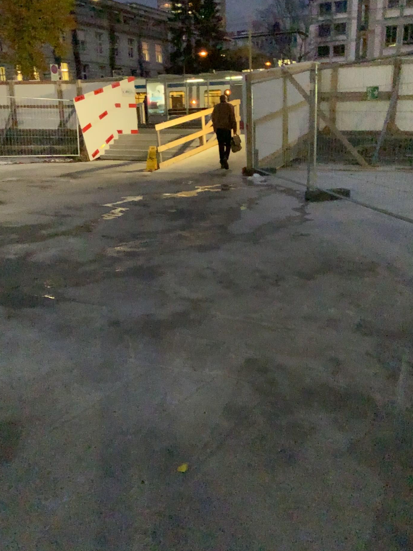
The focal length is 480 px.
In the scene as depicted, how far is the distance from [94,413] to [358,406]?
54.0 inches

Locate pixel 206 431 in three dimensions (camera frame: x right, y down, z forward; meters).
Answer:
(0.00, 0.76, 2.33)

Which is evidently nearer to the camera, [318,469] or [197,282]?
[318,469]

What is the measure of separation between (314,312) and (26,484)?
2.28 meters

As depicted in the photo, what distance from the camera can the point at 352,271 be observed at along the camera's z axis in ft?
14.2

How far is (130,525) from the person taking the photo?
6.04 ft

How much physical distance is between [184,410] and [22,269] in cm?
297

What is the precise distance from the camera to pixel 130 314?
364 centimetres

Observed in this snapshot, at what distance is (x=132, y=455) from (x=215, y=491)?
1.44 ft

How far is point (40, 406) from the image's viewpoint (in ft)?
8.44

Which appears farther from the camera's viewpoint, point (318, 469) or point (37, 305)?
point (37, 305)

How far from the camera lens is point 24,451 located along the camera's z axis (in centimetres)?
224

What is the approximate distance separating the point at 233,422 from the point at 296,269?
7.60 feet

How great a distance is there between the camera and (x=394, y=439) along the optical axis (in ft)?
7.24

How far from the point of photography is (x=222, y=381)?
2.73 m

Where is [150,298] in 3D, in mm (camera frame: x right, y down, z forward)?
(-463, 189, 3916)

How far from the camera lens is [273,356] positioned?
2.97 m

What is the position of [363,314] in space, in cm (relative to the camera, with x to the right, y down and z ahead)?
(115, 28, 349)

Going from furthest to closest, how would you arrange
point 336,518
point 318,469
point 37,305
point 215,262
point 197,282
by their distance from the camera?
point 215,262
point 197,282
point 37,305
point 318,469
point 336,518

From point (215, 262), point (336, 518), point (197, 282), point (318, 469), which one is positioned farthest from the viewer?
point (215, 262)

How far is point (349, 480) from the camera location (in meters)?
2.00

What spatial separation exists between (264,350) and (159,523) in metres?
1.41

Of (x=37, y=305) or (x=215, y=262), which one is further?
(x=215, y=262)
